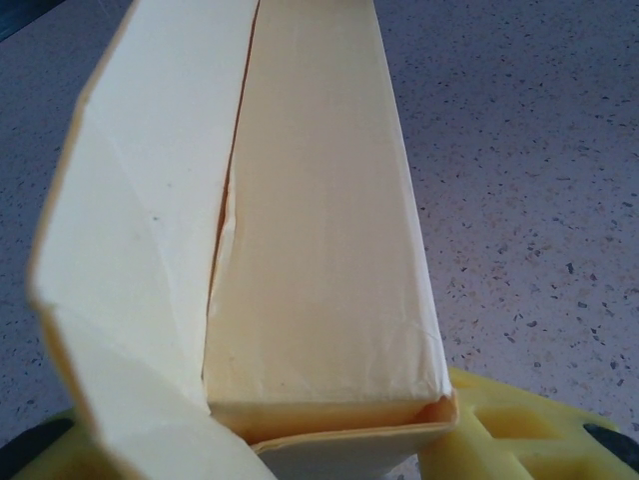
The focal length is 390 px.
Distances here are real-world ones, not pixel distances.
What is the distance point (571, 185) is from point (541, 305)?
0.073 meters

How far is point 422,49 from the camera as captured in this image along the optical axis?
0.958 ft

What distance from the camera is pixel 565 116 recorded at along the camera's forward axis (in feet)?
0.742

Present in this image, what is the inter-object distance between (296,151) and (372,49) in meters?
0.049

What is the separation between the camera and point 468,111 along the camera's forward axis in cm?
24.3

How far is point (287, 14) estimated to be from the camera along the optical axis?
0.131m

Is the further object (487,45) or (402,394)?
(487,45)

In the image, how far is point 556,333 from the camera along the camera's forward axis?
157mm

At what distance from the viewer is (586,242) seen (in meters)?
0.178

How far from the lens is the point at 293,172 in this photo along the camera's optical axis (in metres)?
0.090

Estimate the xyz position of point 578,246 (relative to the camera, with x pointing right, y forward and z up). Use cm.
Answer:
(11.9, 17.7, -0.3)

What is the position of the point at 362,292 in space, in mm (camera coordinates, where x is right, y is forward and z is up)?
(8, 73, -10)

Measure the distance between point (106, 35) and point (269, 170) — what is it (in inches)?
17.13

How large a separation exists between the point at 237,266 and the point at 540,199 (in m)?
0.178

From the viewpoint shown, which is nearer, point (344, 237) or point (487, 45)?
point (344, 237)

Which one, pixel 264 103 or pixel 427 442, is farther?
pixel 264 103

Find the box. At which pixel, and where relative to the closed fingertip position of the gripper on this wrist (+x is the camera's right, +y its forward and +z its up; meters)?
[319,250], offset (-0.001, -0.015, 0.032)

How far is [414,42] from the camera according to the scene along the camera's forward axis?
0.299 m
